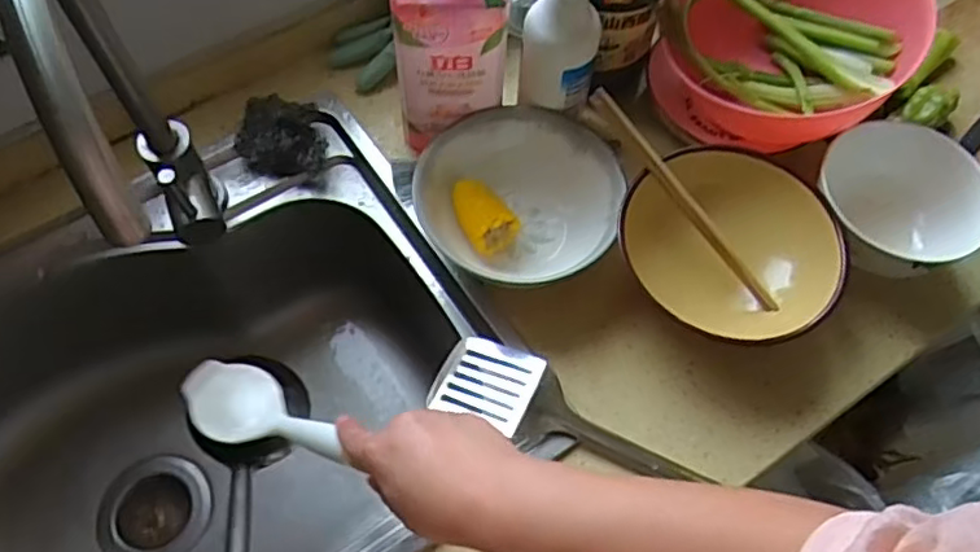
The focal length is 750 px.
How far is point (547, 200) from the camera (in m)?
0.611
